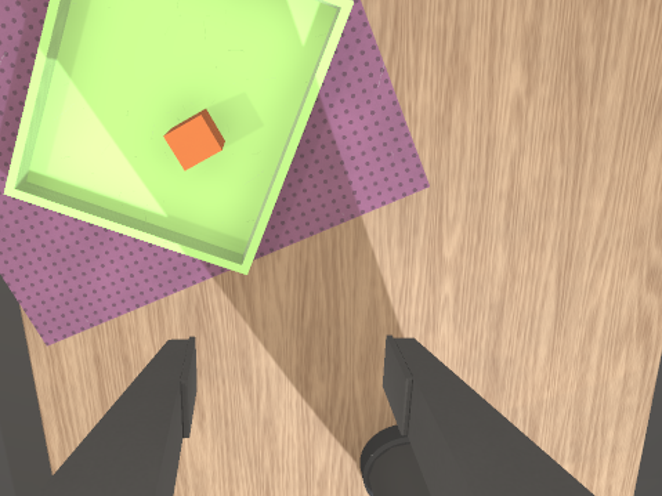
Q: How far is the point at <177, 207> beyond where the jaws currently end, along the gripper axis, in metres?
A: 0.323 metres
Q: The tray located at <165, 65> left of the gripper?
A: yes
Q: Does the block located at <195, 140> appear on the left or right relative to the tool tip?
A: left
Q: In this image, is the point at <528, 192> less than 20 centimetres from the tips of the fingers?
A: no
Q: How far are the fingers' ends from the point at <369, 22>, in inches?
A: 13.6 inches
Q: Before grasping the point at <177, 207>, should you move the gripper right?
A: no
